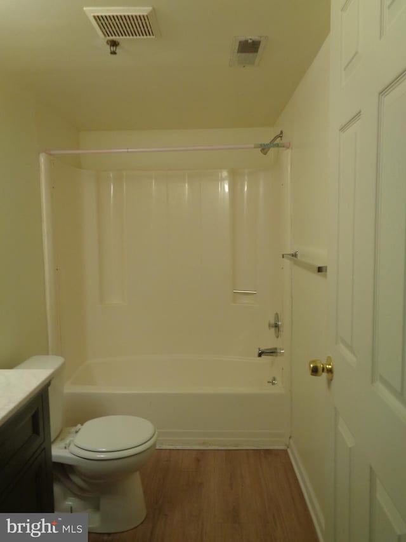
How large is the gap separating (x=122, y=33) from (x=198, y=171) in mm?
1535

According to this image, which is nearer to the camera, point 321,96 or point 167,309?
point 321,96

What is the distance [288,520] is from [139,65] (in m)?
2.29

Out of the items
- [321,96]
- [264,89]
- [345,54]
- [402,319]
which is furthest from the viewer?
[264,89]

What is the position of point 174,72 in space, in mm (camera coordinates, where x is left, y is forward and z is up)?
(141, 1855, 991)

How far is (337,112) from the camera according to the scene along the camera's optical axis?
1037 millimetres

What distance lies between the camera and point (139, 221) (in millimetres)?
3049

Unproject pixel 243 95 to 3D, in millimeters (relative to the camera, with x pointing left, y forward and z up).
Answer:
(-240, 2205, 1042)

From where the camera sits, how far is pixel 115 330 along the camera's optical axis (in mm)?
3096

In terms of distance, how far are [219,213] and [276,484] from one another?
1.92m

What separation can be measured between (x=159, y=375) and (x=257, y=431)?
0.99 meters

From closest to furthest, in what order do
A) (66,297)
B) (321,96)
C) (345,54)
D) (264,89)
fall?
1. (345,54)
2. (321,96)
3. (264,89)
4. (66,297)

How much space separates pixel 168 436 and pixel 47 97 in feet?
7.25

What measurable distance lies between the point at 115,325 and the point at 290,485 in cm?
177

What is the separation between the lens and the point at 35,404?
4.35 feet

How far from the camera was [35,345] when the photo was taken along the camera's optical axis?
2.18 metres

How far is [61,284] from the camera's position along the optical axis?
2.53 metres

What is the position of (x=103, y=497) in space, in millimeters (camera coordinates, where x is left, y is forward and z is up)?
(475, 1772, -1083)

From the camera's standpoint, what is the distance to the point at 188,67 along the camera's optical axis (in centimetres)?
179

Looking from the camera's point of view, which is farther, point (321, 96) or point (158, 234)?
point (158, 234)

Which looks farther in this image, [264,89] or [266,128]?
[266,128]

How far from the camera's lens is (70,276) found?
2.74m

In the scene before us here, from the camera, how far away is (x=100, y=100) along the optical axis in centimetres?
224
